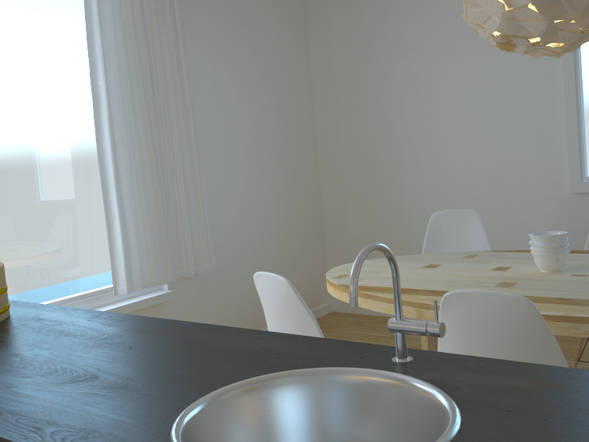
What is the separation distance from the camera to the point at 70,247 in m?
3.72

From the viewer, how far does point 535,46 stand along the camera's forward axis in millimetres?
2555

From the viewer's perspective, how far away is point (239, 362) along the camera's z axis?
1.26 meters

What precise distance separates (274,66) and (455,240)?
1.93 m

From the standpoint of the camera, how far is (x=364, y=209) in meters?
5.25

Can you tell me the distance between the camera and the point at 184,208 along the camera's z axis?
13.5 feet

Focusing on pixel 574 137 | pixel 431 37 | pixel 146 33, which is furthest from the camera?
pixel 431 37

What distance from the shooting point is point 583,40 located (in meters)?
2.60

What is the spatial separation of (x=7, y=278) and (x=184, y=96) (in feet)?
4.97

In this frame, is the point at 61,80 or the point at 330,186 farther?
the point at 330,186

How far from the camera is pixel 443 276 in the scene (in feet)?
9.75

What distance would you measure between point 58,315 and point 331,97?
3793 millimetres

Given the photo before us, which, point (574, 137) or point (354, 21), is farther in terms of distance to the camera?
point (354, 21)

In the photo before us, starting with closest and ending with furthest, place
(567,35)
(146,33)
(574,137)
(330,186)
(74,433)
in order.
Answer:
1. (74,433)
2. (567,35)
3. (146,33)
4. (574,137)
5. (330,186)

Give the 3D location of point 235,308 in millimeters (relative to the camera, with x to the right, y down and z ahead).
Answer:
(-399, 584, 4645)

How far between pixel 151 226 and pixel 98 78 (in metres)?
0.87

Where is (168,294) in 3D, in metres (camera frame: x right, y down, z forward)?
(-0.75, 0.44, 4.10)

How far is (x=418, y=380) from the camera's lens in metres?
1.08

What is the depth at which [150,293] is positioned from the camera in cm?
411

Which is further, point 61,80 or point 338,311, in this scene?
point 338,311

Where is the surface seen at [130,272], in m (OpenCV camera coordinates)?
(-0.92, 0.29, 3.84)

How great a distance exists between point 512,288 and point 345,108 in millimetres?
2838

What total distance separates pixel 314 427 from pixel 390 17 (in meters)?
4.19
